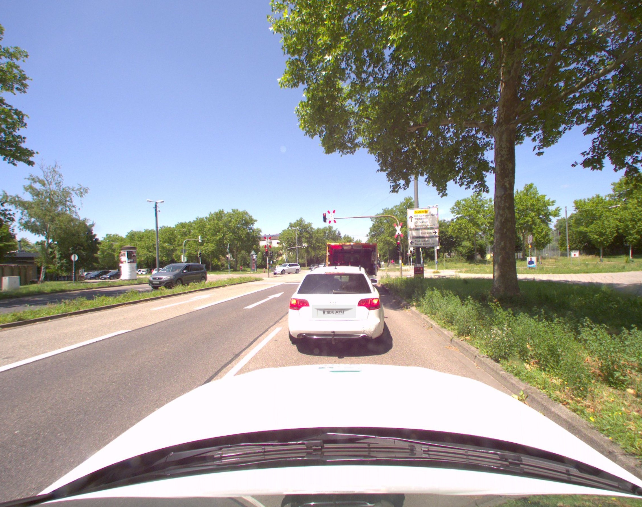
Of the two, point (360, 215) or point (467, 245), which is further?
point (467, 245)

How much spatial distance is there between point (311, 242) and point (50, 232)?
178 ft

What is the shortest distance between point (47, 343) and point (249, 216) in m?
69.8

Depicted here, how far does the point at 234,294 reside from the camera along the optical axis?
46.0 feet

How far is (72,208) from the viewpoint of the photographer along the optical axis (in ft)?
114

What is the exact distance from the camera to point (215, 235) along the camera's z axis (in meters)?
69.3

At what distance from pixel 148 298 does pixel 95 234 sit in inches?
1429

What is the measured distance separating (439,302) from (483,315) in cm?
151

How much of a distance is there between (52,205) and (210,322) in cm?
3783

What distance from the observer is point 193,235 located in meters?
76.2

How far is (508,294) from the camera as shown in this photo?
7313 millimetres

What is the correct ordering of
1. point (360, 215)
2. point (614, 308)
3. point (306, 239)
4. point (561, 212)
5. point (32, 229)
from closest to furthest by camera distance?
point (614, 308) → point (360, 215) → point (32, 229) → point (561, 212) → point (306, 239)

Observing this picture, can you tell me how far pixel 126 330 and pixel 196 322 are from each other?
146 cm

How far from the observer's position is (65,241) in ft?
112

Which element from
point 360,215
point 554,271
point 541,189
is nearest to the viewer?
point 554,271

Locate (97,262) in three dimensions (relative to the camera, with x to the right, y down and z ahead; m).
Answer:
(-29.83, 1.29, 38.63)

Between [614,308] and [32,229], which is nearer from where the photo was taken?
[614,308]

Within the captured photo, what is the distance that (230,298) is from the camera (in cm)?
1238

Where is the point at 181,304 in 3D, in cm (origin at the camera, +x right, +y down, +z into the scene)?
(-543, 196, 1104)

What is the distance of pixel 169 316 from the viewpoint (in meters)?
8.32

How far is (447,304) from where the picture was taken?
6172 millimetres

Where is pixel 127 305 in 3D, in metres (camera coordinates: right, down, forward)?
(-7.50, 2.01, 11.09)

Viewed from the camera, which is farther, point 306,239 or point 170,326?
point 306,239
